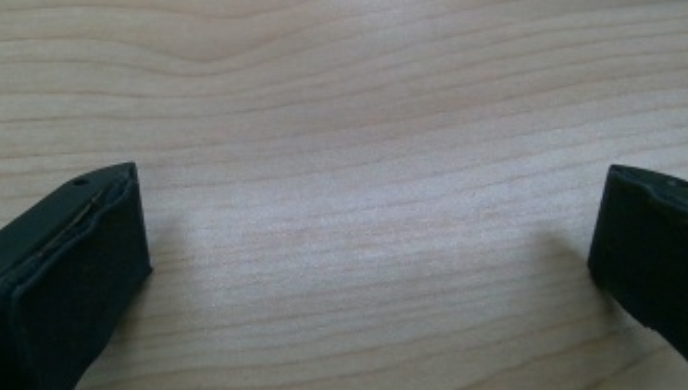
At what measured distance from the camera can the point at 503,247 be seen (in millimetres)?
100

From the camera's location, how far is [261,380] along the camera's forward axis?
0.290ft

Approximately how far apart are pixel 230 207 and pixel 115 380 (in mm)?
41

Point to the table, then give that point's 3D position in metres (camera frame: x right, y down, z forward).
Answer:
[317, 80], at (-0.007, -0.029, 0.115)

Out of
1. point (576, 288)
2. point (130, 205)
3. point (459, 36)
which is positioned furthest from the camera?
point (459, 36)

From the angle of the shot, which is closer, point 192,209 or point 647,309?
point 647,309

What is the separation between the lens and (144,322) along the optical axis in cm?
9.2

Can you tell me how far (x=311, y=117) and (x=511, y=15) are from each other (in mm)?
64

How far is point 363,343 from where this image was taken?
9.2 centimetres

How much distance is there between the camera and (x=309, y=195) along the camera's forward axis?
0.10 m

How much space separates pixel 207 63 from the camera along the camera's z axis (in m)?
0.12

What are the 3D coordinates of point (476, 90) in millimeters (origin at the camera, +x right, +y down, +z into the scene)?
(33, -27, 115)

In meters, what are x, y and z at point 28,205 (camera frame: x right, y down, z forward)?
(-0.072, 0.002, 0.099)

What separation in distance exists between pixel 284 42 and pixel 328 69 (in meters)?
0.01

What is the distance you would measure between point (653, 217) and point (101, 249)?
8.6 cm

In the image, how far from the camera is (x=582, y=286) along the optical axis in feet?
0.32

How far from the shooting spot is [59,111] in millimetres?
109

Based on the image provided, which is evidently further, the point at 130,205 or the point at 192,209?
the point at 192,209
